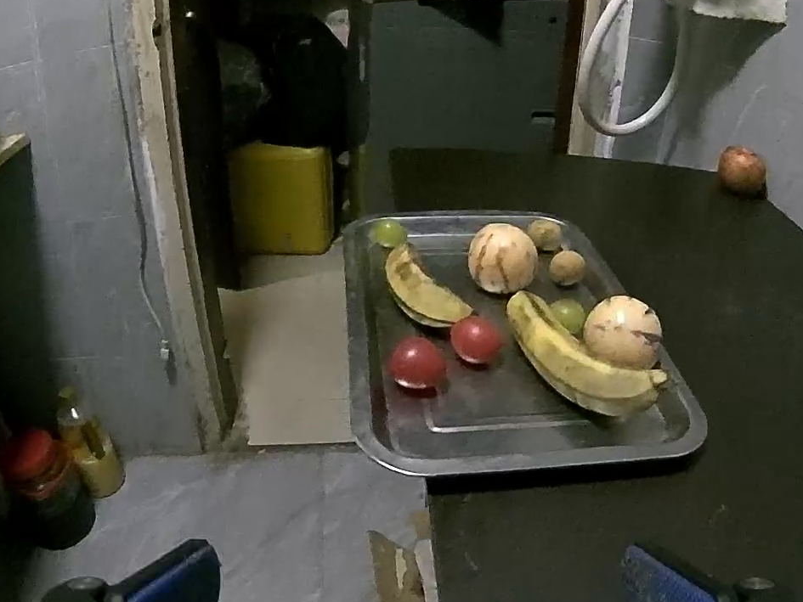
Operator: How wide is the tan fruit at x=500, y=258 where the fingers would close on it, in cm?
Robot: 5.2 cm
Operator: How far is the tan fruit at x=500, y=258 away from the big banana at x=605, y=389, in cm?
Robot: 14.4 cm
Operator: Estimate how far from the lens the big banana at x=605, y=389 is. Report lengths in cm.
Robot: 34.8 cm
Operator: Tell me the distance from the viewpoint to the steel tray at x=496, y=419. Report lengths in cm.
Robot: 36.6 cm
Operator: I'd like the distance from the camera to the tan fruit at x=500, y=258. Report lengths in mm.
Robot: 445 mm
